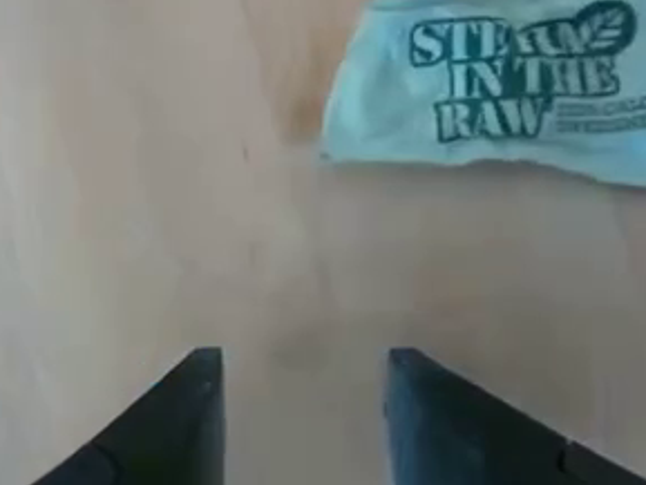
If I'm looking through this camera, how far away is the point at (x=139, y=86)? approximately 12cm
depth from camera for the point at (x=515, y=72) approximately 11cm
If I'm looking through this camera, how far away is the point at (x=285, y=121)? approximately 11cm
Please tell me the depth of the point at (x=562, y=343) as seen from the camera. approximately 11cm
Please give distance of the point at (x=139, y=86) from the point at (x=412, y=101). approximately 4cm
